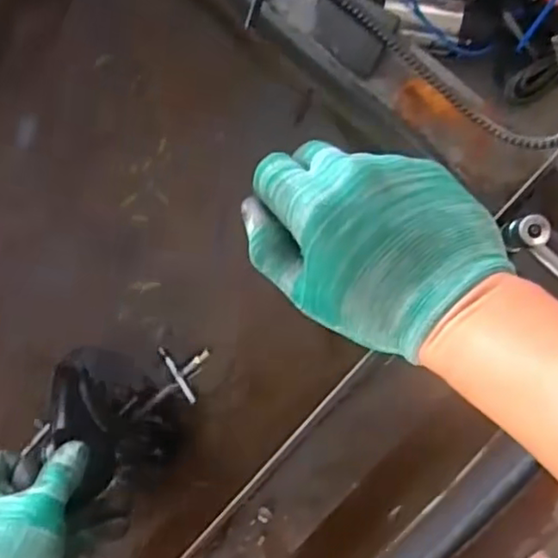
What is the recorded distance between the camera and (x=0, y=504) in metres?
0.393

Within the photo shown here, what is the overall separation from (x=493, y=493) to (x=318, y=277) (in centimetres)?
20.3

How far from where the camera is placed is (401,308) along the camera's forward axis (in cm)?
29.4

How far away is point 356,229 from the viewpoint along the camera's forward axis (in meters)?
0.291

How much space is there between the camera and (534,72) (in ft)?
3.374

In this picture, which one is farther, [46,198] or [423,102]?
[46,198]

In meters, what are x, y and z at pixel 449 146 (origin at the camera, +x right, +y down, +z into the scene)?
(0.102, -0.079, 0.375)

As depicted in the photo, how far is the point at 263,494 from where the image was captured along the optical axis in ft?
1.295

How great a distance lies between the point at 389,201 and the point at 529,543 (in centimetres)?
24.1

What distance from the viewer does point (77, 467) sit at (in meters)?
0.434

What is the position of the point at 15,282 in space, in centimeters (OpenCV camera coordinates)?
(-23.5, 0.3, 57.4)

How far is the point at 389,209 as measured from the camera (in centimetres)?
29.3

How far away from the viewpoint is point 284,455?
1.290 ft

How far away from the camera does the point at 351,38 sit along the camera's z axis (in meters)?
0.377

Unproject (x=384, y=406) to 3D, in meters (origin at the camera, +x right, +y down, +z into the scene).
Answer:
(0.064, 0.078, 0.378)

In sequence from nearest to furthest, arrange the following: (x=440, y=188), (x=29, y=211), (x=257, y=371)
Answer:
(x=440, y=188) < (x=257, y=371) < (x=29, y=211)

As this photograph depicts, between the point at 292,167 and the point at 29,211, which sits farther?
the point at 29,211

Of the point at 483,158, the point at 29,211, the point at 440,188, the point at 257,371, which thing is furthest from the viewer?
the point at 29,211

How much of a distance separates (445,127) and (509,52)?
780 mm

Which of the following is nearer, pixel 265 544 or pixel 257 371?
pixel 265 544

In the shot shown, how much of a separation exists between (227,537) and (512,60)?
931mm

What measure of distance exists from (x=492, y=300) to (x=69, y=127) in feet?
1.420
